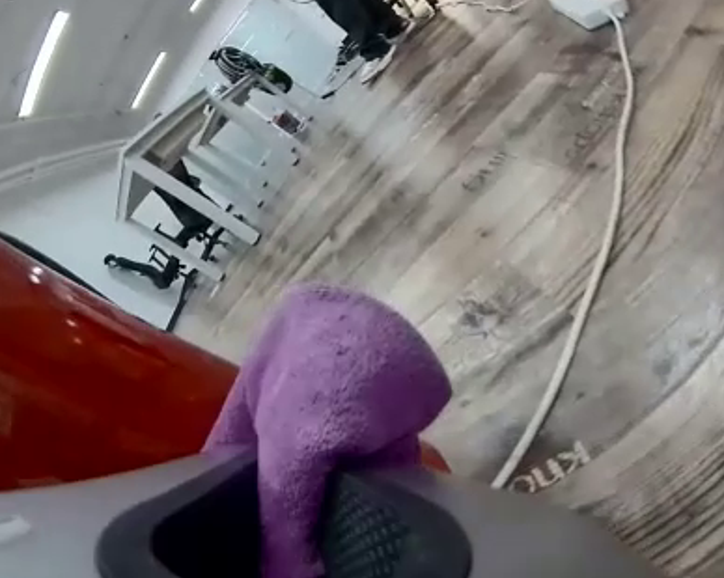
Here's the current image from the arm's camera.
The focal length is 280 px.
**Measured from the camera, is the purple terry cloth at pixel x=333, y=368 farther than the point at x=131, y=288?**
no

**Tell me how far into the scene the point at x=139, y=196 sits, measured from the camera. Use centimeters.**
It's roughly 124.1 centimeters from the lens.

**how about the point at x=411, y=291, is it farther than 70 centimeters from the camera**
no

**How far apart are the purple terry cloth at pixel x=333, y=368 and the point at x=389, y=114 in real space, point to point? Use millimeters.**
~910 millimeters

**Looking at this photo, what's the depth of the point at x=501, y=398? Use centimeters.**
The depth is 22.0 centimeters.

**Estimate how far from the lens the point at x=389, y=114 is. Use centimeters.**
It's about 80.5 centimeters away.

